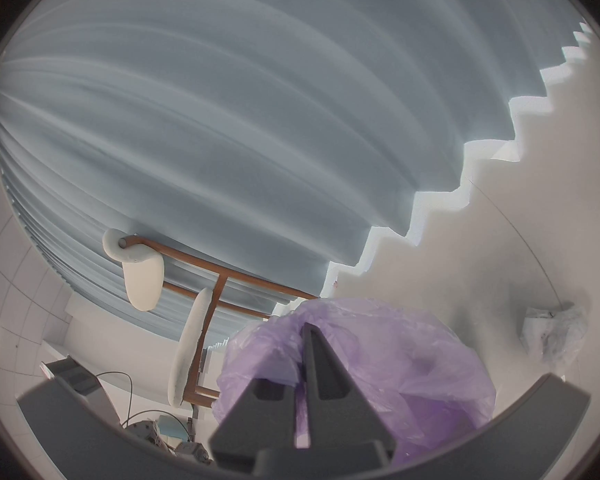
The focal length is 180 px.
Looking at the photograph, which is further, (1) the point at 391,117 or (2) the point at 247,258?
(2) the point at 247,258

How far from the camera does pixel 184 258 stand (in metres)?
0.477

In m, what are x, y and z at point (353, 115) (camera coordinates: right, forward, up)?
(0.106, 0.306, 0.249)

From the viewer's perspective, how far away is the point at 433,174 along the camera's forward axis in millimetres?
362

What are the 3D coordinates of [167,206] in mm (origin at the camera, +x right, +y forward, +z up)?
(-380, 438, 94)

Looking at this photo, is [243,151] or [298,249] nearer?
[243,151]

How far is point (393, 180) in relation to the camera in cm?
37.4

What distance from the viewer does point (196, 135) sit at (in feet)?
1.116

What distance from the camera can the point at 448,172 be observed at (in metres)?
0.330

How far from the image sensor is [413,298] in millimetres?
376

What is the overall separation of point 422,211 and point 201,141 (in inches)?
23.03

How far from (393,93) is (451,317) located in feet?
1.436

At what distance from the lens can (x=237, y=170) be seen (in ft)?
1.283

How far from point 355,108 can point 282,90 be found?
5.62 inches

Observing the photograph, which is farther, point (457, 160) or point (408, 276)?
point (408, 276)

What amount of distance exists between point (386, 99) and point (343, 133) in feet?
0.340

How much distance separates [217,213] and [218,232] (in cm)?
5.5

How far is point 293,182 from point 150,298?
2.399 feet

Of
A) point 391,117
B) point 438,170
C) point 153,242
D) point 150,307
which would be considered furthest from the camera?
point 150,307

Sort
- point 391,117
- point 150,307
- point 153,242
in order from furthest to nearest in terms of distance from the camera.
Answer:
point 150,307 → point 153,242 → point 391,117

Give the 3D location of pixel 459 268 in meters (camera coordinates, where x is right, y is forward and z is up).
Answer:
(0.343, 0.301, -0.062)

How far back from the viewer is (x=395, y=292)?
1.411 ft

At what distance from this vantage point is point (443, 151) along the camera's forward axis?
288mm
